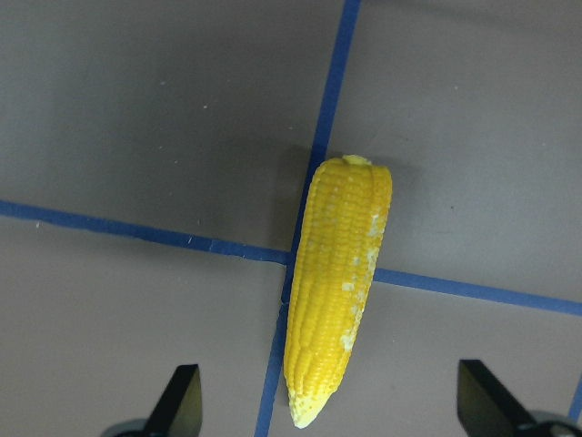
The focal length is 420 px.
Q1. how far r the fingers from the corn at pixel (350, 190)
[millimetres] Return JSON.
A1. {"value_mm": 107}

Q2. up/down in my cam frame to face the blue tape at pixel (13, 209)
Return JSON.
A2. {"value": "up"}

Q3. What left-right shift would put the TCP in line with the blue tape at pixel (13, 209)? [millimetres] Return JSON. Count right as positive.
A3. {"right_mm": -197}

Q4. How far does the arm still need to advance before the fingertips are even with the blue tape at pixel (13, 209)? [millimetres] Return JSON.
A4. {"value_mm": 121}

